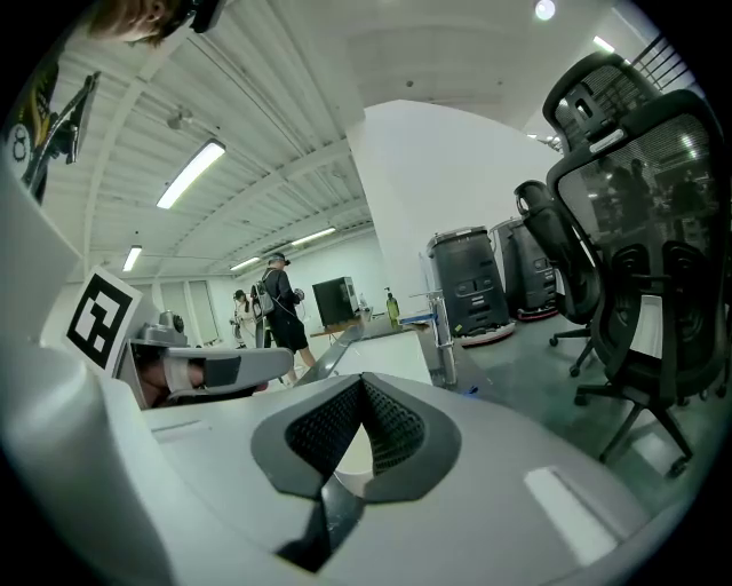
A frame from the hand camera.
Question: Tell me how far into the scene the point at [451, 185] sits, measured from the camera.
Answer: It's roughly 1.830 meters from the lens.

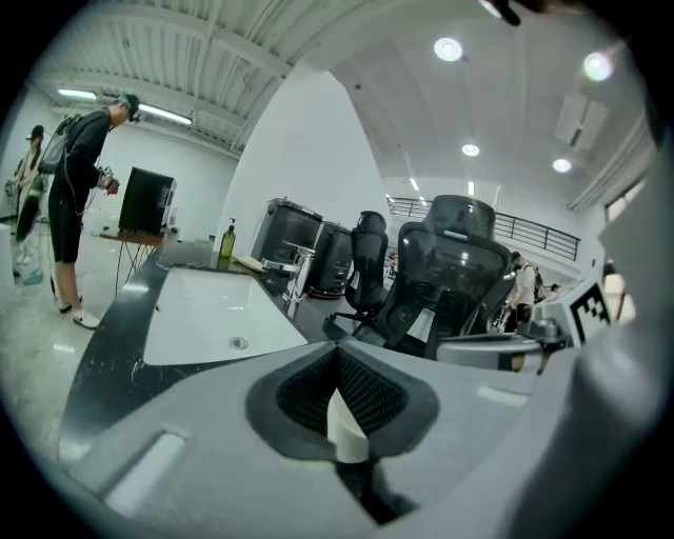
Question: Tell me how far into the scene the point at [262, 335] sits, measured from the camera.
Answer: It's roughly 0.452 meters from the lens.

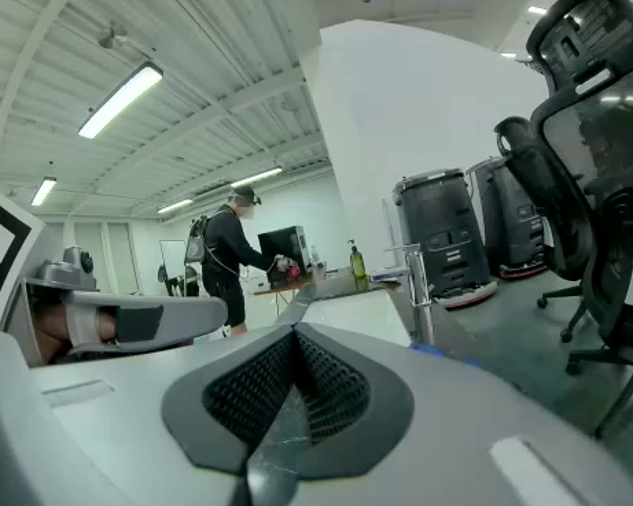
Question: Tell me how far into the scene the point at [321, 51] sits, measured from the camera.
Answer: It's roughly 1.331 meters from the lens.

